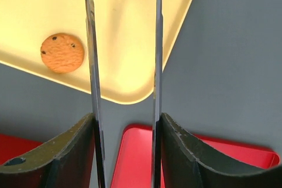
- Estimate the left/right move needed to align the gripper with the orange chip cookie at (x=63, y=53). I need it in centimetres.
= 6.6 to the left
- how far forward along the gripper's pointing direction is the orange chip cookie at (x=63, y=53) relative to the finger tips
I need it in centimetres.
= 9.4
